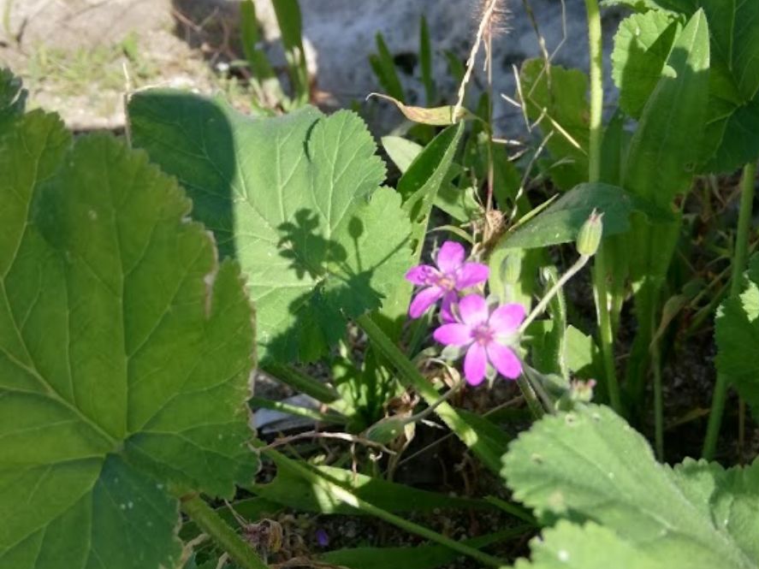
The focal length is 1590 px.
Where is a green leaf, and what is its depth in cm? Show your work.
Pixel: (287, 210)
Edge pixels: (165, 91), (375, 306)
Apparent span = √((375 − 165)² + (306 − 91)²) = 301 px
Physical span ≈ 5.9 cm
Depth = focal length × physical span / apparent span = 1590 × 5.9 / 301 = 31.2 cm
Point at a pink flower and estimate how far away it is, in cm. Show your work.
Pixel: (483, 336)
Edge pixels: (464, 297), (505, 377)
Apparent span = √((505 − 464)² + (377 − 297)²) = 90 px
Physical span ≈ 1.5 cm
Depth = focal length × physical span / apparent span = 1590 × 1.5 / 90 = 26.5 cm
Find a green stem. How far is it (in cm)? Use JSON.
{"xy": [594, 162], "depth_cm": 33.0}
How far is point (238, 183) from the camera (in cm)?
31.1
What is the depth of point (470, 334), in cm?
26.2
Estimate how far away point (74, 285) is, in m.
0.252
